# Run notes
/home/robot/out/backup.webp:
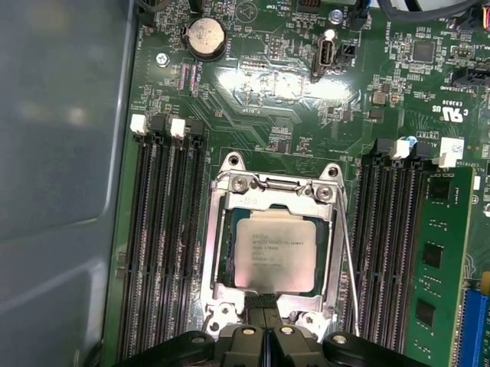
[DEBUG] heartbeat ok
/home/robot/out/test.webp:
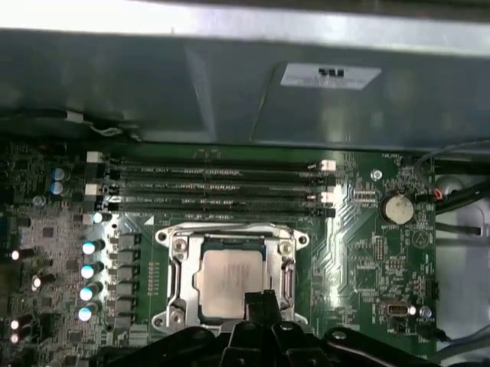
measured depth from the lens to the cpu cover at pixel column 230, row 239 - 20.0 cm
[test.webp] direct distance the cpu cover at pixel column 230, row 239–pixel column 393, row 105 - 12.3 cm
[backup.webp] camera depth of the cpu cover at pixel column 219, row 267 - 16.8 cm
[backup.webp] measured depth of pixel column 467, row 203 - 13.8 cm
